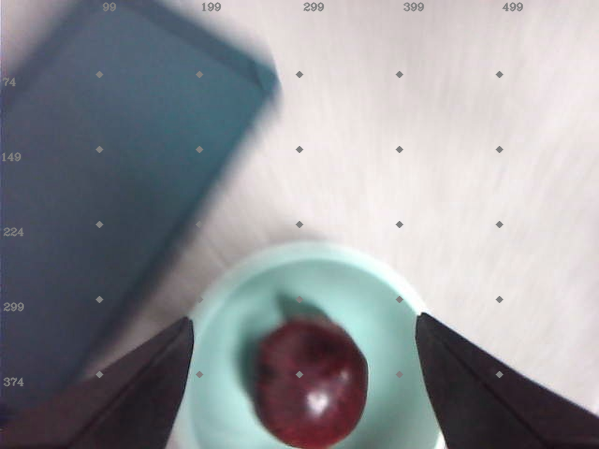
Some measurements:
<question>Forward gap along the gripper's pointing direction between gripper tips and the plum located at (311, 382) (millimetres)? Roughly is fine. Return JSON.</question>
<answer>{"value_mm": 46}</answer>
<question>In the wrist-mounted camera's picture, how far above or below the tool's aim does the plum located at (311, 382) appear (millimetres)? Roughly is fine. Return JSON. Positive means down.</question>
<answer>{"down_mm": 59}</answer>
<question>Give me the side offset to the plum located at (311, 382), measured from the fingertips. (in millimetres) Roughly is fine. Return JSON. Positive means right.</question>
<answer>{"right_mm": 1}</answer>
